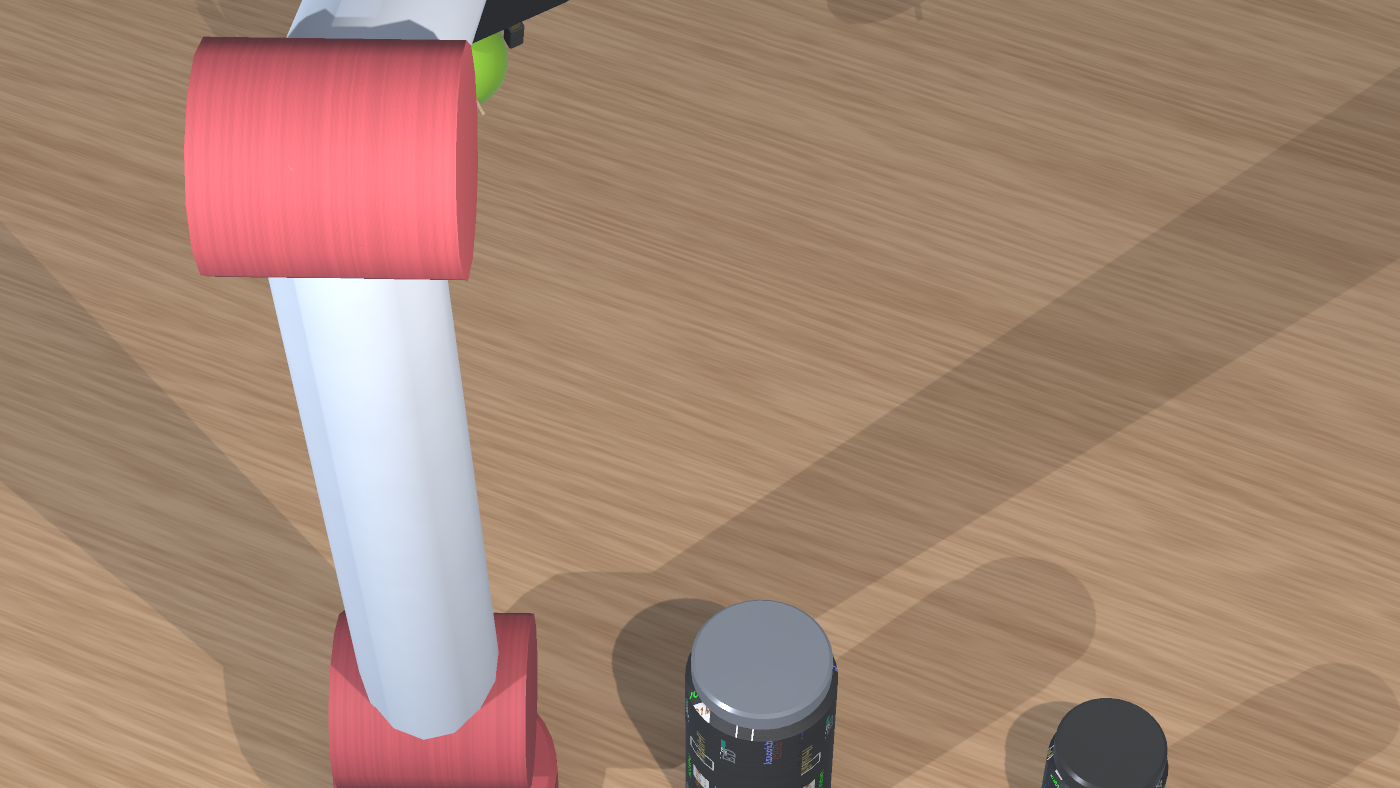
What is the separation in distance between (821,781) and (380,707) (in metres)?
0.266

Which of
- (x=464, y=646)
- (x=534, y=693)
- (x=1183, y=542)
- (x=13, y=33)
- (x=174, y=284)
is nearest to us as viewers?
(x=464, y=646)

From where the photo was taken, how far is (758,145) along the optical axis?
6.863 feet

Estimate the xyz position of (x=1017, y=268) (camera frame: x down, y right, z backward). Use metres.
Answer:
(-0.086, 0.218, -2.020)

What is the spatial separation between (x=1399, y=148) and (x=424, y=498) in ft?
3.132

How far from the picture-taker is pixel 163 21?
2169mm

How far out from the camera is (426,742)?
5.352 feet

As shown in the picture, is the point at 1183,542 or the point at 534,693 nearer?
the point at 534,693

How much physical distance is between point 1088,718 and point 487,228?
616mm

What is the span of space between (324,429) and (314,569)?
0.522m

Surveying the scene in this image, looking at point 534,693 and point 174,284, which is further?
point 174,284

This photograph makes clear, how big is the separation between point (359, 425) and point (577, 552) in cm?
54.6

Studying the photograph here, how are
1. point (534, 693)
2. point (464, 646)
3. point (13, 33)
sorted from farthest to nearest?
point (13, 33) > point (534, 693) > point (464, 646)

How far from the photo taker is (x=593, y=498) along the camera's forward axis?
1899 millimetres

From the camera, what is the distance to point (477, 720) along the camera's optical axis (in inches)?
64.09

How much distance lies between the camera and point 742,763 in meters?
1.655

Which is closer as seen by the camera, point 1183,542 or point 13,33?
point 1183,542

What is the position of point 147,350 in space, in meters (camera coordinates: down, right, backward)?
(-0.029, -0.371, -1.975)

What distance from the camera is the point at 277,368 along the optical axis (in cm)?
196.6

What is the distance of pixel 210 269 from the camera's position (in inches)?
47.79

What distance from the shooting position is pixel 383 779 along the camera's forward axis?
165.2 centimetres

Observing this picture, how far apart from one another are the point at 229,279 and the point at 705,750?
55.2cm

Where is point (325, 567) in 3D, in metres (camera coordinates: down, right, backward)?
(0.110, -0.238, -1.865)
